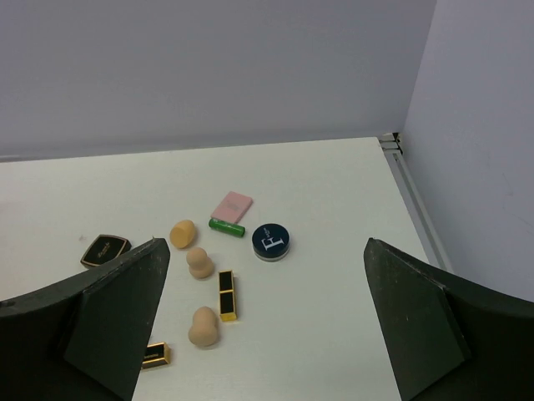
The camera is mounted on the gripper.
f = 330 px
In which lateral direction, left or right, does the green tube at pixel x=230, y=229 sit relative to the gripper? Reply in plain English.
Left, that's it.
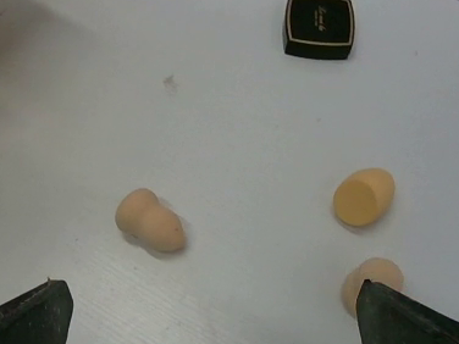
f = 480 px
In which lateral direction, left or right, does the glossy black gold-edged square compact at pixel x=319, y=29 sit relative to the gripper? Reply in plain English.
Right, that's it.
